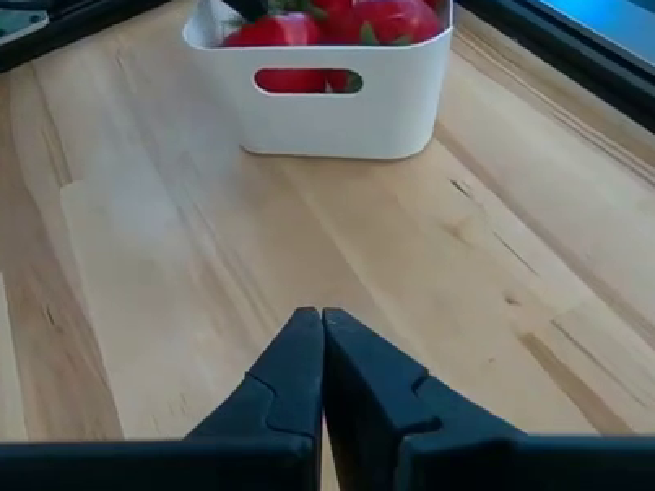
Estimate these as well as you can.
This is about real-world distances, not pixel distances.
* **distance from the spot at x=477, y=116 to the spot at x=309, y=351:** 27.9 centimetres
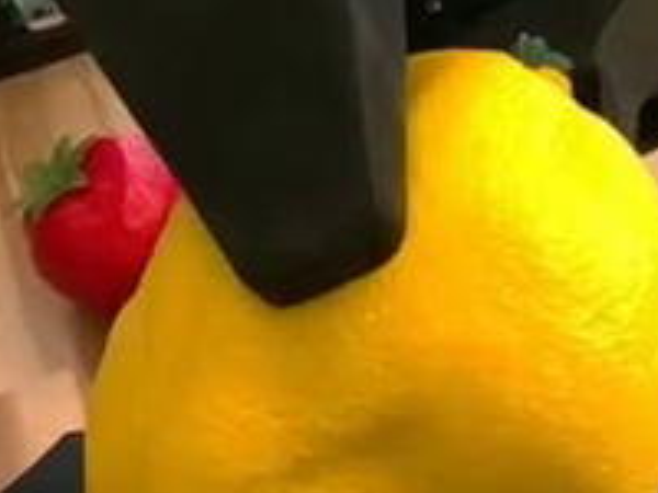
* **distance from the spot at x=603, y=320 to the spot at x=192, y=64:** 3.5 centimetres
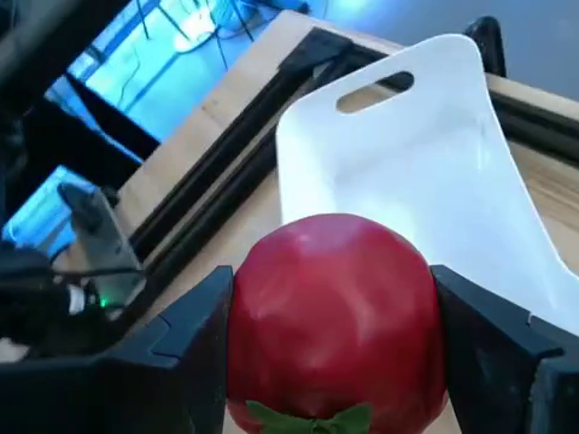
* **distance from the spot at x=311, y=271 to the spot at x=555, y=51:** 145.9 centimetres
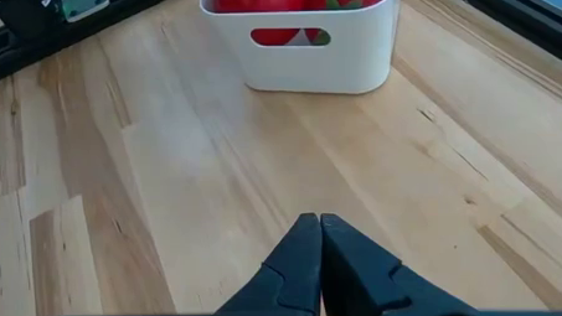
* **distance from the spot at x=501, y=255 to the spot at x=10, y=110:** 44.9 centimetres
